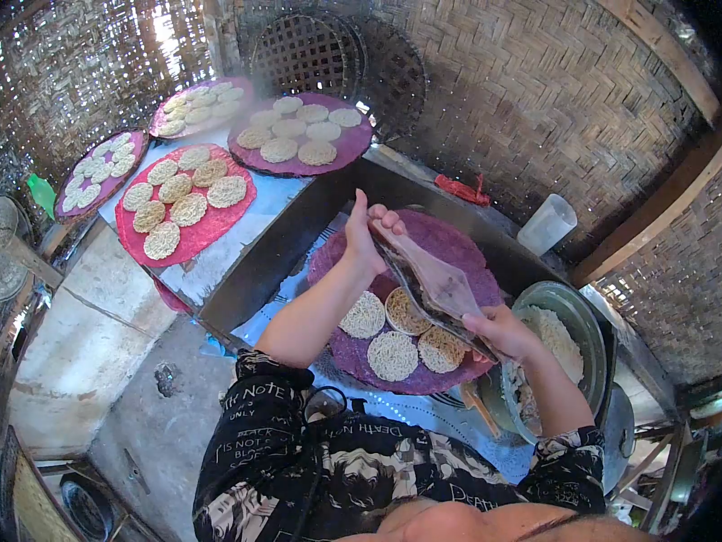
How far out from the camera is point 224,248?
0.439 metres

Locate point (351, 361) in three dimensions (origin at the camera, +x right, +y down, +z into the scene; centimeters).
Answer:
(-1.4, 14.0, 41.3)

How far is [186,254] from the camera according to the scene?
0.420 metres

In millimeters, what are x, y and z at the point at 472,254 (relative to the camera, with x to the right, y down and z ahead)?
(224, -34, 526)

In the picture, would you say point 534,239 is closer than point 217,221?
No

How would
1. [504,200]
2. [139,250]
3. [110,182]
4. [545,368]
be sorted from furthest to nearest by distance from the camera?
[504,200]
[110,182]
[139,250]
[545,368]

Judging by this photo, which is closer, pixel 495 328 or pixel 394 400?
pixel 495 328

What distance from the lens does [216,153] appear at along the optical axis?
1.750 feet

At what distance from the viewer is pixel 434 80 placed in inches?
22.14

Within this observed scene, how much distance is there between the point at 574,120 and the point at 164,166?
37.81 inches

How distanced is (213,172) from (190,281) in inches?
9.96

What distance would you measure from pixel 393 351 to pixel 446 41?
2.235 feet

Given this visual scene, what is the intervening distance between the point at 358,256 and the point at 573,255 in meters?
0.740

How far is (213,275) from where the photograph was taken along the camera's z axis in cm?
41.4

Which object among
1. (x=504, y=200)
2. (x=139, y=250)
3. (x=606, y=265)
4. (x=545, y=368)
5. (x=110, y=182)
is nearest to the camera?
(x=545, y=368)

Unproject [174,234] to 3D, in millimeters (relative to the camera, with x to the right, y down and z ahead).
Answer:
(-343, -68, 425)

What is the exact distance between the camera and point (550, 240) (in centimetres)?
62.9

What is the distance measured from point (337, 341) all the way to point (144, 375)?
1.402 m

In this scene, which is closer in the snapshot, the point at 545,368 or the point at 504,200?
the point at 545,368

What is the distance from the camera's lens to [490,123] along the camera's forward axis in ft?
1.916

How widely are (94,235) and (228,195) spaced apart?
25.56 inches

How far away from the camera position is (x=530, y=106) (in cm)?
47.3

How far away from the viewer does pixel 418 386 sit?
0.407 m
